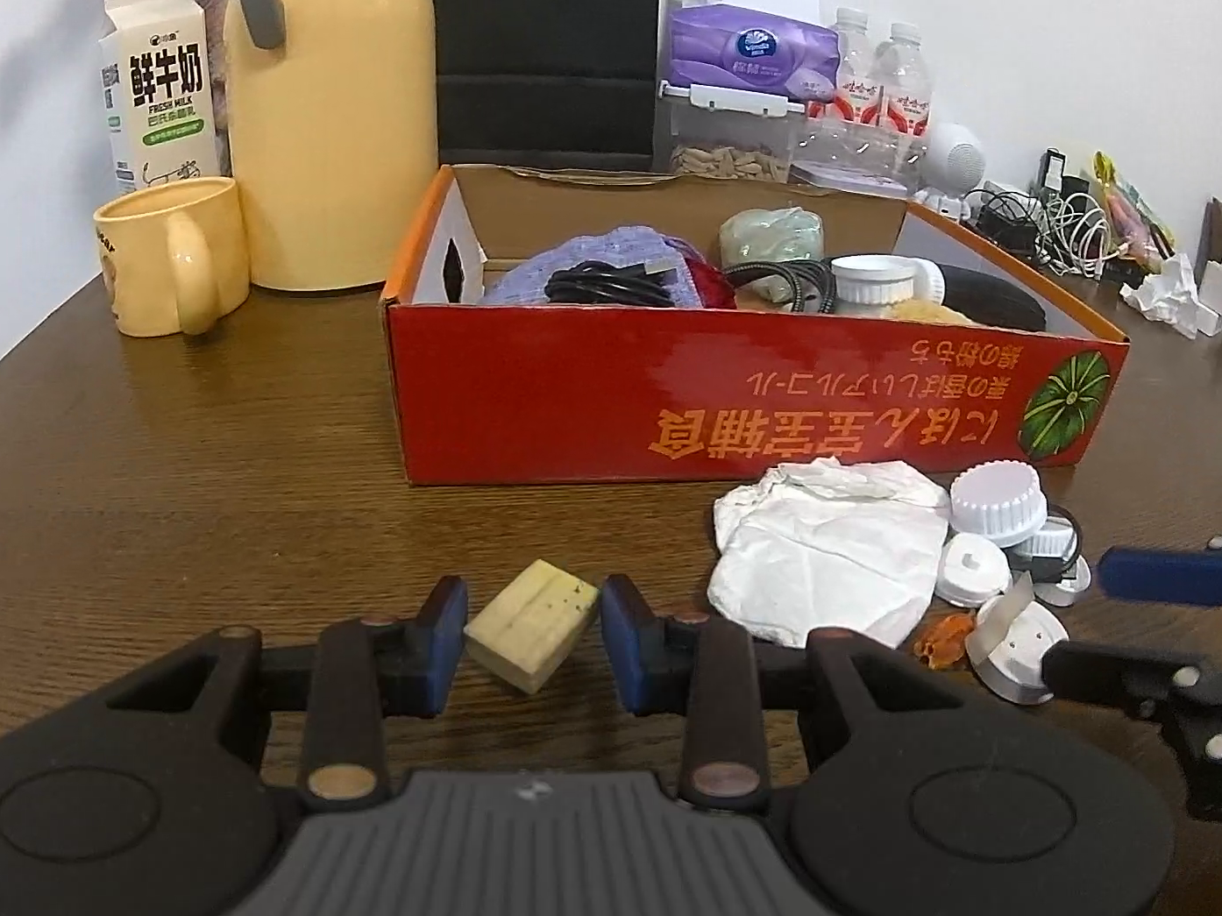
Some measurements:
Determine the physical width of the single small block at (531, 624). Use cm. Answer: ~2.2cm
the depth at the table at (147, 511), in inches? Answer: ~8.6in
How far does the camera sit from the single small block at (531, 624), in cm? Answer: ~15.0cm
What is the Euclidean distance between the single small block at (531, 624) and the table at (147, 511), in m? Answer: ~0.165m
